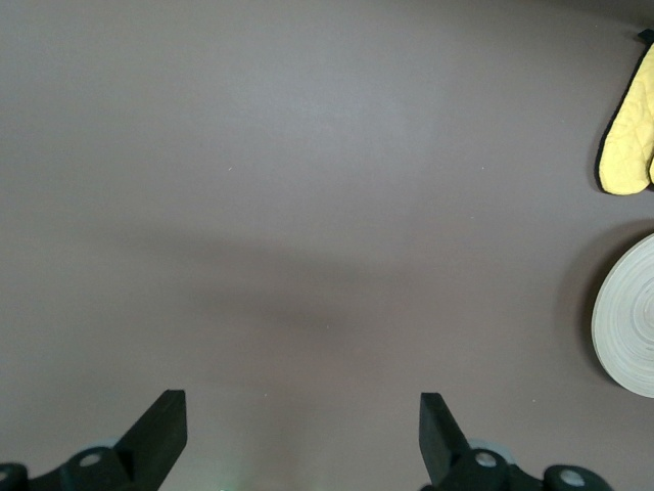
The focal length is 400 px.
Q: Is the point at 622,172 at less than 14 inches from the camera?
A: no
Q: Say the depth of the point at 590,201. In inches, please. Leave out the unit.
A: 24.4
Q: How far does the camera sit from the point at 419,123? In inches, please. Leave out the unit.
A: 22.7
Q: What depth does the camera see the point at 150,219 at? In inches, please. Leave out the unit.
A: 22.8
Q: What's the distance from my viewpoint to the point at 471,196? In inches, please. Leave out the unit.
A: 23.8
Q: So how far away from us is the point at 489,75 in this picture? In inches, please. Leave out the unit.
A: 22.4
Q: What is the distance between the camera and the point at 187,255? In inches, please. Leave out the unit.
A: 23.3
